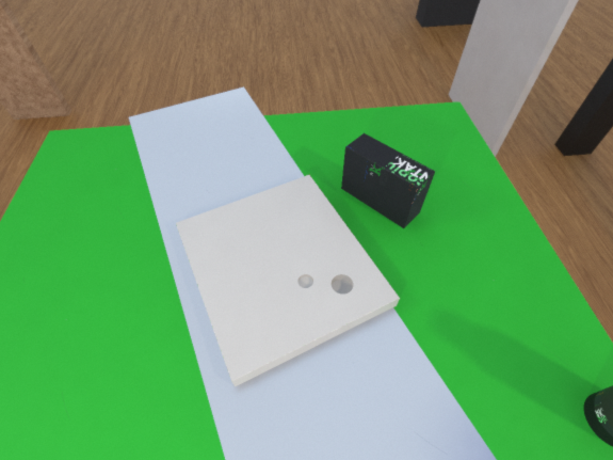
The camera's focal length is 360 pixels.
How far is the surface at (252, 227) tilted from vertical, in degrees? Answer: 90
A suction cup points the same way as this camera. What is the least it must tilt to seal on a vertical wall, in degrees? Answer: 52
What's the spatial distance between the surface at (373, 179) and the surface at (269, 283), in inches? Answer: 7
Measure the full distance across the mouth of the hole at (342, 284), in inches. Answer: 1
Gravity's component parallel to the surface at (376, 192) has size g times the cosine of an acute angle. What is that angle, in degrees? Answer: 0
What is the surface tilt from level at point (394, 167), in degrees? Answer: 1
